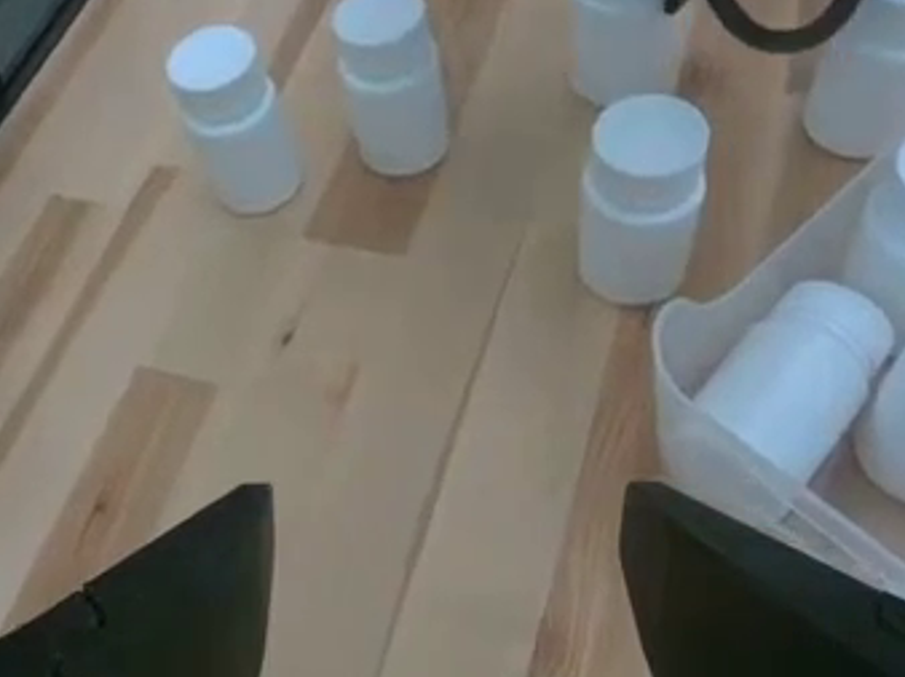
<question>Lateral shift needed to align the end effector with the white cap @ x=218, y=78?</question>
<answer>left by 67 mm</answer>
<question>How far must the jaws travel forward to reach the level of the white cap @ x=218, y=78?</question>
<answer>244 mm</answer>
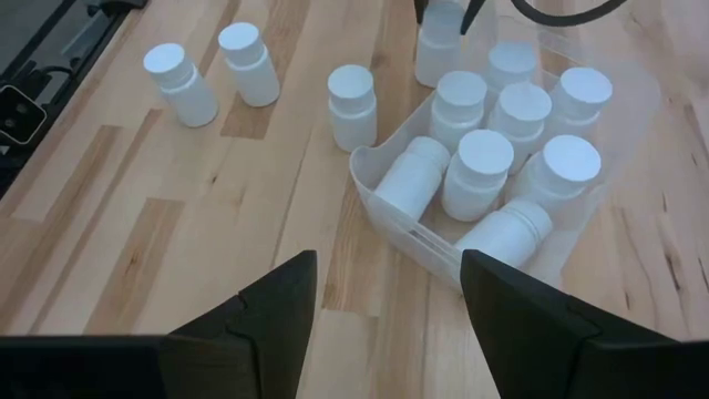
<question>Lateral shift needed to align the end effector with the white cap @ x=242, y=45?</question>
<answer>left by 109 mm</answer>
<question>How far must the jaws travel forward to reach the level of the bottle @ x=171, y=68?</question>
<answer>223 mm</answer>
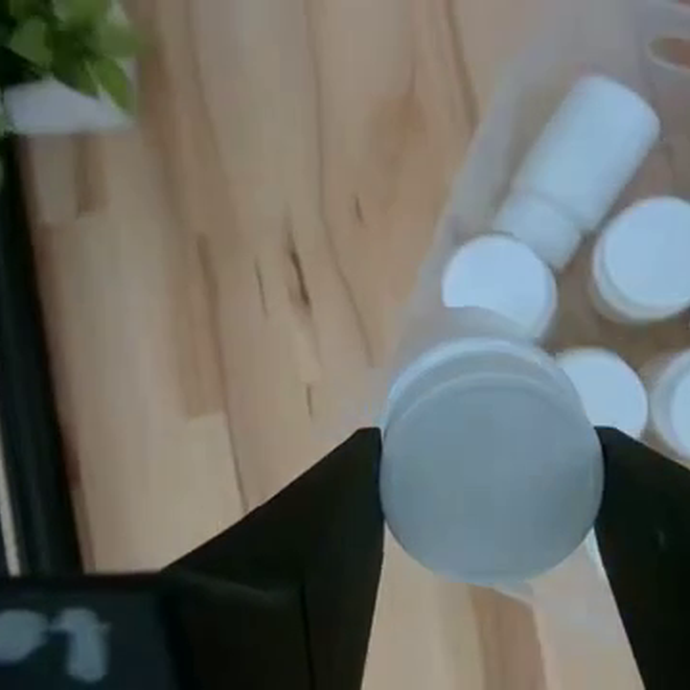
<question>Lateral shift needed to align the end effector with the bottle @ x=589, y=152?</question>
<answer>right by 47 mm</answer>
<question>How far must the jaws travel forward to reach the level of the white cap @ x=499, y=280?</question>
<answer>109 mm</answer>
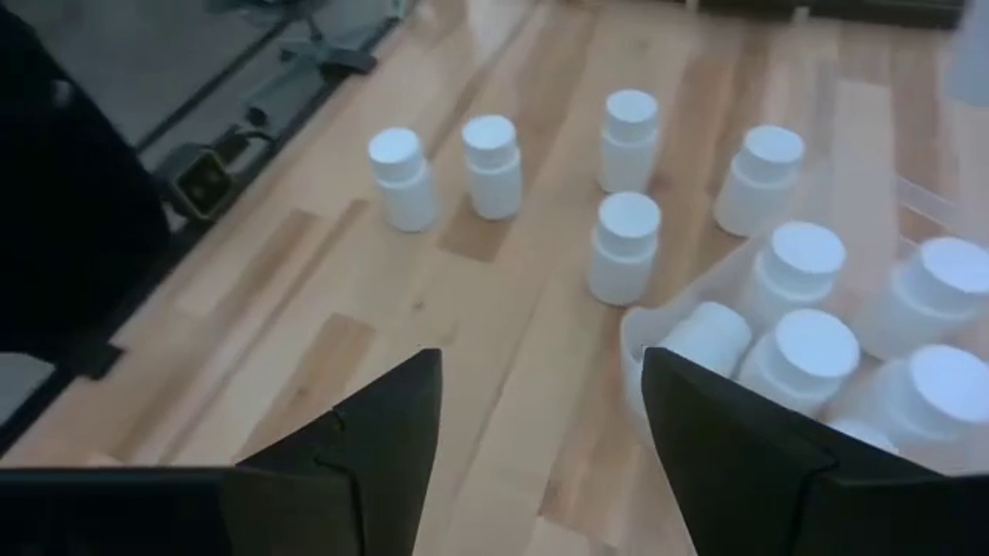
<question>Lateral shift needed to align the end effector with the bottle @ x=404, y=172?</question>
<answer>left by 74 mm</answer>
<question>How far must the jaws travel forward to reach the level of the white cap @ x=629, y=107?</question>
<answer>269 mm</answer>
